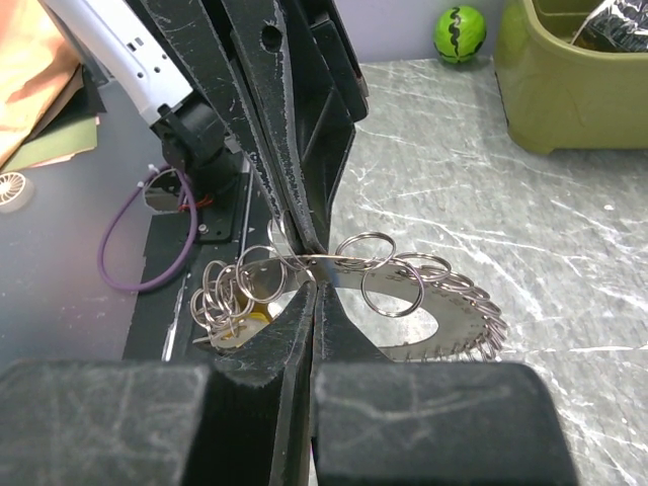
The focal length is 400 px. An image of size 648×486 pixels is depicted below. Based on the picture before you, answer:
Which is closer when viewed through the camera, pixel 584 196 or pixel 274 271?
pixel 274 271

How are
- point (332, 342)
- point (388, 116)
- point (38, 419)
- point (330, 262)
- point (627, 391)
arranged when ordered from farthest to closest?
1. point (388, 116)
2. point (627, 391)
3. point (330, 262)
4. point (332, 342)
5. point (38, 419)

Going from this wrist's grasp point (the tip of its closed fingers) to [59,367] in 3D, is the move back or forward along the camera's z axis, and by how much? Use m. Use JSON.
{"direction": "back", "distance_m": 0.115}

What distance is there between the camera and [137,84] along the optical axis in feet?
1.336

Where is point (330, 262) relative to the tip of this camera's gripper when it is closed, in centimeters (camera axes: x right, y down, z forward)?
(0.5, -1.0, 0.1)

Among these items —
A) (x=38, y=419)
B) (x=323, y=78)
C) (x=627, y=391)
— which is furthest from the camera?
(x=627, y=391)

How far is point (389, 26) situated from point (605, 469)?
669 mm

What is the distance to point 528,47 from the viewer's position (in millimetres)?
468

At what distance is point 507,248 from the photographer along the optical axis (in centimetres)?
48.2

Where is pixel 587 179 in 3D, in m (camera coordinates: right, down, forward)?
(0.342, -0.082, 0.526)

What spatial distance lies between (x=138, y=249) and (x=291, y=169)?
0.441m

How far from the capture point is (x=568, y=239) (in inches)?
19.00

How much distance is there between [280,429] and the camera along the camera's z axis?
5.6cm

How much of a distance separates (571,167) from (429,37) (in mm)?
331

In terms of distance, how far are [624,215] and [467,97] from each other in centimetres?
28.0

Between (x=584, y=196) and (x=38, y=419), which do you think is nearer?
(x=38, y=419)

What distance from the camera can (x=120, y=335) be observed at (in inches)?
18.04

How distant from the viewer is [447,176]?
54.7 cm

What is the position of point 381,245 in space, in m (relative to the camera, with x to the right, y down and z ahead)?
(0.062, 0.006, 0.498)

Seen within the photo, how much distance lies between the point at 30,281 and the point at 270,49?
0.528 m

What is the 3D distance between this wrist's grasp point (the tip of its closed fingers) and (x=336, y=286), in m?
0.013

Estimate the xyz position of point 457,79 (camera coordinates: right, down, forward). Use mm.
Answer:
(206, -265, 649)

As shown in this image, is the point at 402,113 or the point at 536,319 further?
the point at 402,113

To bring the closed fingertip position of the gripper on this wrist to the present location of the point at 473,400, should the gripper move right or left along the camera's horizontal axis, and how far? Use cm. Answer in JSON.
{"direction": "right", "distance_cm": 1.7}

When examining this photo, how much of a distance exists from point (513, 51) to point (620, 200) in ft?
0.786

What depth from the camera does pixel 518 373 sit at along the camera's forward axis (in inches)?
1.32

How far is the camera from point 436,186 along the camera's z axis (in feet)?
1.770
